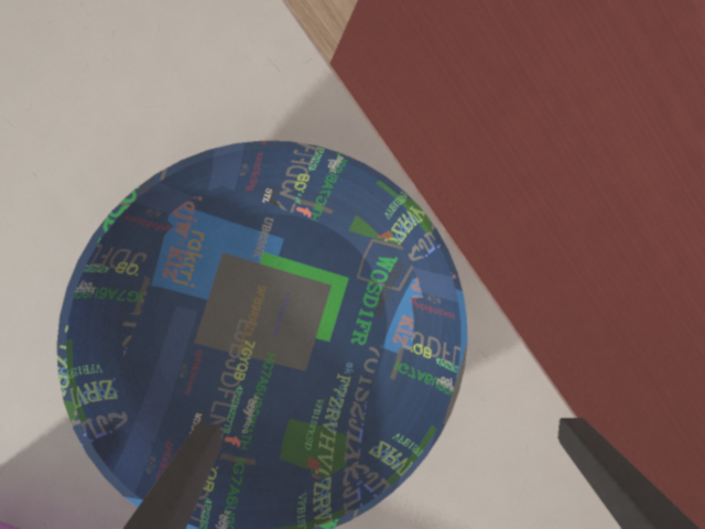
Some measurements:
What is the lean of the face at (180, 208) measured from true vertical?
39°
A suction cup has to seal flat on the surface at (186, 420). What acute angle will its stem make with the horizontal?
50°
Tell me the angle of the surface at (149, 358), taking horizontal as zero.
41°
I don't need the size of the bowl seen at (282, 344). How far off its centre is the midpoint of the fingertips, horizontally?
3.1 cm
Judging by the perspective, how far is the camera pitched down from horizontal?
77°
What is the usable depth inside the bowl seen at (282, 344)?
3.1 cm
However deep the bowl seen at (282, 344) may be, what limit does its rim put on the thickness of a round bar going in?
13.8 cm
